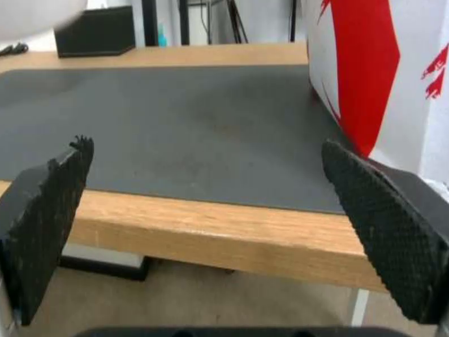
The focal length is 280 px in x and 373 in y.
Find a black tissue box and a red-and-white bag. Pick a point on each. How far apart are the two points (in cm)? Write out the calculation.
Black tissue box: pixel (103, 32), depth ≈ 77.1 cm
Red-and-white bag: pixel (378, 1), depth ≈ 18.8 cm
Difference across the image ≈ 40.0 cm
Depth difference = 77.1 − 18.8 = 58.3 cm
Straight-line distance = √(difference across the image² + depth difference²) = √(40.0² + 58.3²) = 70.7 cm
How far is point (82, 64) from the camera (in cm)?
73.1
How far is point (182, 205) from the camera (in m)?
0.25
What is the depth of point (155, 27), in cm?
102.9
